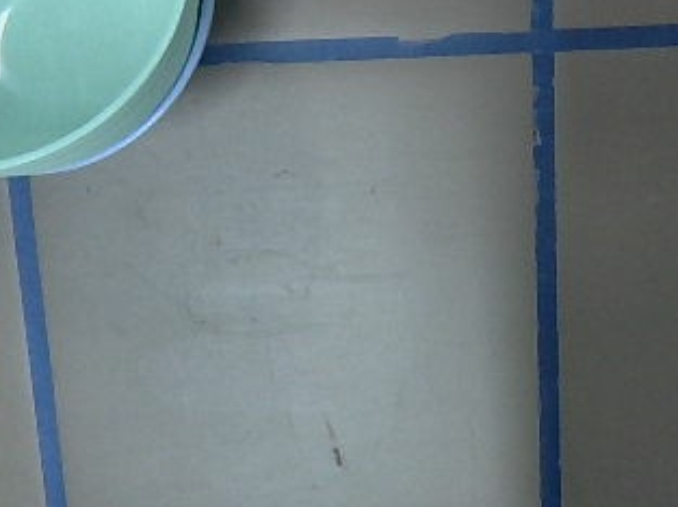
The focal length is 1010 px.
**Question:** What's the z-distance of the surface at column 403, row 217 from the camera? Give it in centimetres. Roughly is fine. Number only.
**Answer:** 47

**Question:** What's the z-distance of the surface at column 128, row 50 from the camera? Give it in centimetres. Roughly is fine. Number only.
**Answer:** 46

**Question:** What's the z-distance of the surface at column 297, row 226 from the camera? Give it in centimetres. Roughly is fine. Number only.
**Answer:** 48

**Question:** What's the z-distance of the surface at column 503, row 126 from the camera? Give it in centimetres. Roughly is fine. Number only.
**Answer:** 45

**Question:** What's the z-distance of the surface at column 113, row 241 from the camera? Give it in centimetres. Roughly is fine. Number only.
**Answer:** 49

**Question:** What's the z-distance of the surface at column 24, row 354 from the camera? Give it in centimetres. Roughly is fine. Number only.
**Answer:** 51

**Question:** The surface at column 642, row 159 is how far from the camera? Give it in centimetres. Roughly is fine. Number only.
**Answer:** 45

